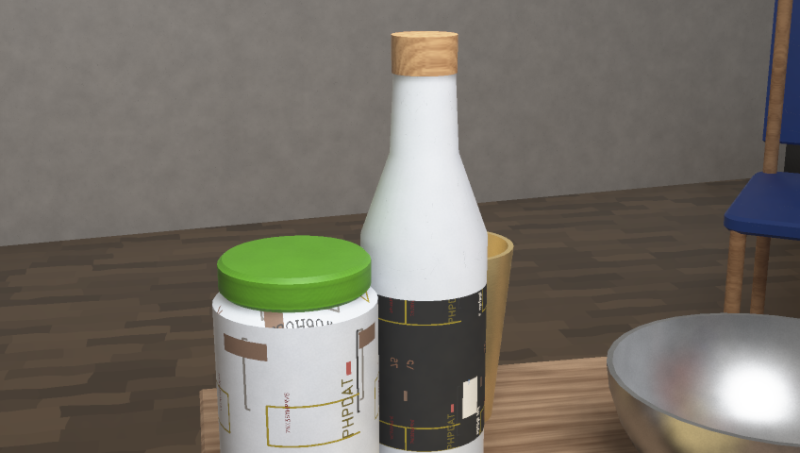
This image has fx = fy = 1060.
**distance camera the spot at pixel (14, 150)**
approximately 3.26 m

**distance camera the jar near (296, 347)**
approximately 0.44 m

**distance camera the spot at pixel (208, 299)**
approximately 2.83 m

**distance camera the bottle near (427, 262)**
approximately 0.48 m

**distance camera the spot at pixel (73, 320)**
approximately 2.68 m

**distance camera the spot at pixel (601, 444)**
approximately 0.59 m

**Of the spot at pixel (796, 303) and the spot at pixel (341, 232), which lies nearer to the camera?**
the spot at pixel (796, 303)

